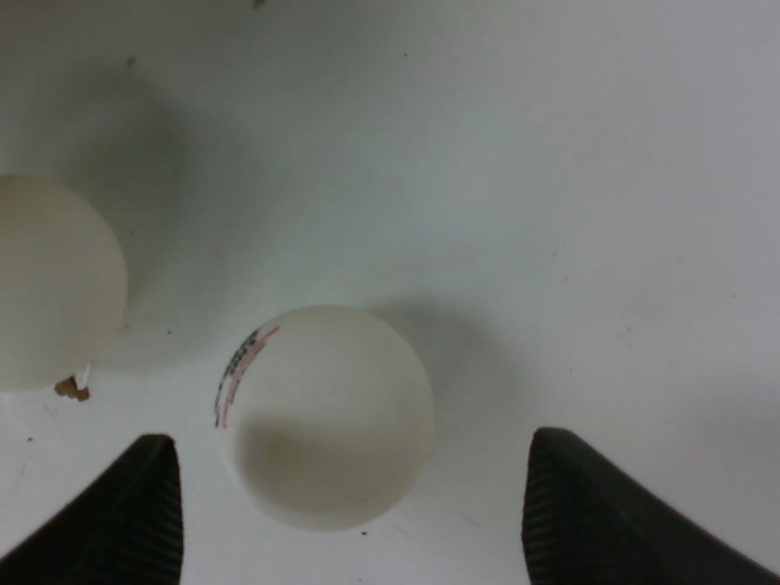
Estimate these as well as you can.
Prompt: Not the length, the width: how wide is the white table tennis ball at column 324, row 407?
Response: About 3.7 cm, judging by the image.

